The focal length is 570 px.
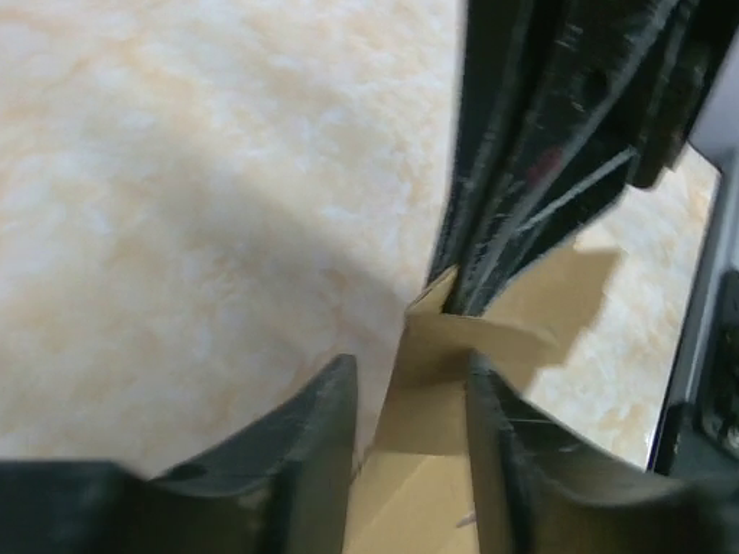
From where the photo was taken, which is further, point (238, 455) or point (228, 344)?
point (228, 344)

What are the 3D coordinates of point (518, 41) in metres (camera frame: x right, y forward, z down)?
(0.035, 0.132, -0.056)

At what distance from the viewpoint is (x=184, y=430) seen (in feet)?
1.02

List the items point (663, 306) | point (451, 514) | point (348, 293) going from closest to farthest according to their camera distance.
point (451, 514), point (348, 293), point (663, 306)

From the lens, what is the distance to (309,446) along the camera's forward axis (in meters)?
0.09

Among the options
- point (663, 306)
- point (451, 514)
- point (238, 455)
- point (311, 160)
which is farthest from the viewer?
point (663, 306)

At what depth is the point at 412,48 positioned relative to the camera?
0.51 m

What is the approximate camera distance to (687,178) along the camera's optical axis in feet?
1.96

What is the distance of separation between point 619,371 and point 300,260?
27.1 cm

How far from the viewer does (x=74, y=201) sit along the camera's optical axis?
0.34 metres

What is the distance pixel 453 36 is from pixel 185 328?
385mm

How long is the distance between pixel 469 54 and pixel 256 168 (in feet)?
0.92

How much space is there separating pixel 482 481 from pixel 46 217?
316 mm

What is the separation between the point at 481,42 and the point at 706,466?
17.16 inches

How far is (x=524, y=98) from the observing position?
0.458 feet

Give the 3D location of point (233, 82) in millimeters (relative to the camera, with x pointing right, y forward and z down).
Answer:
(-99, 423, -142)

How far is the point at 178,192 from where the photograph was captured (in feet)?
1.21

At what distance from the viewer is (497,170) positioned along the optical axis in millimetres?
146

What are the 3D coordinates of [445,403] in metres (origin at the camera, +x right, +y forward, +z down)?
(0.022, 0.162, 0.037)

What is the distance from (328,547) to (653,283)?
1.604 feet

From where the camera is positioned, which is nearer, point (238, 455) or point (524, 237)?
point (238, 455)

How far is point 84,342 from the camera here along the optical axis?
0.31 metres

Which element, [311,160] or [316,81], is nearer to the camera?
[311,160]
